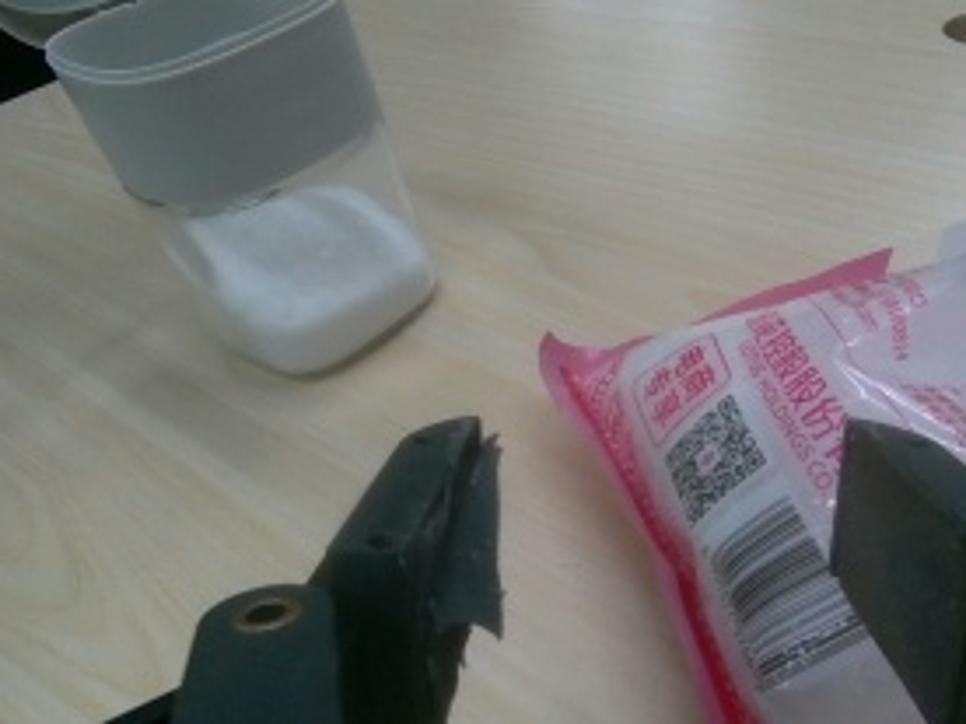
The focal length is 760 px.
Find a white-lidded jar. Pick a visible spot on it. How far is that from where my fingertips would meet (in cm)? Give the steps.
Where the fingertips would meet: at (650, 464), depth ≈ 11.2 cm
White-lidded jar: at (218, 85), depth ≈ 19.2 cm
Ahead = object depth - fingertip depth = 19.2 - 11.2 = 8.0 cm
Right of the fingertips ≈ -10.3 cm
Down from the fingertips ≈ -9.2 cm
Total distance = sqrt(ahead^2 + right^2 + down^2) = sqrt(8.0^2 + (-10.3)^2 + (-9.2)^2) = 16.0 cm
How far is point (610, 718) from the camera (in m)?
0.164
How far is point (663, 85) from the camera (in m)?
0.394
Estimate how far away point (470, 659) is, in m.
0.178
